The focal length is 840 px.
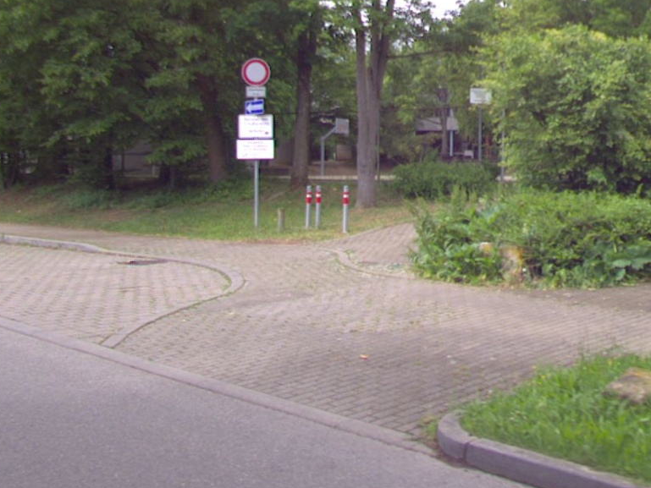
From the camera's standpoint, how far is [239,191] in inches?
992

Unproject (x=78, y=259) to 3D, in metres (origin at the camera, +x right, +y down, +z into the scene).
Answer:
(-4.58, 0.23, 17.24)

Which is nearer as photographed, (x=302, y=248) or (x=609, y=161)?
(x=609, y=161)

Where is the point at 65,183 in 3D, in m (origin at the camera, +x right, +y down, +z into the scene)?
(-9.19, -2.24, 32.62)

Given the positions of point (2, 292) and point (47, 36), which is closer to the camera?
point (2, 292)

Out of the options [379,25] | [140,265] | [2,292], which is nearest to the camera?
[2,292]

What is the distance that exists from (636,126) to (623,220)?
2161 millimetres

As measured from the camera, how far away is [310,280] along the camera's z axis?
39.7 ft

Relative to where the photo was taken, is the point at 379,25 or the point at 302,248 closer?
the point at 302,248

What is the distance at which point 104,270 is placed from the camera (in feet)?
48.1

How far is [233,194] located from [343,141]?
47.9 meters

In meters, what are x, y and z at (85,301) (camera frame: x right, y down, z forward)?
(-2.88, 0.66, 11.23)

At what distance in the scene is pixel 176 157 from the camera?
87.1ft

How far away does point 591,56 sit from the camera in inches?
459

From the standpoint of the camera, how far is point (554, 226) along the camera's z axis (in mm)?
9702

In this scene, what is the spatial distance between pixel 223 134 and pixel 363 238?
10.3 metres

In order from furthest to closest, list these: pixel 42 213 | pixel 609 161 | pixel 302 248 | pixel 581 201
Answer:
1. pixel 42 213
2. pixel 302 248
3. pixel 609 161
4. pixel 581 201

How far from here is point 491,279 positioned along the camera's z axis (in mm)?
10082

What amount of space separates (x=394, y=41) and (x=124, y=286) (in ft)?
31.4

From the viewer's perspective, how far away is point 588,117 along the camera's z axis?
423 inches

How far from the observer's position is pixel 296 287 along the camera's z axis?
37.8 feet

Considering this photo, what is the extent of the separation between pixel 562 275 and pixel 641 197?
320 cm

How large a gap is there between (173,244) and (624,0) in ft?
84.4
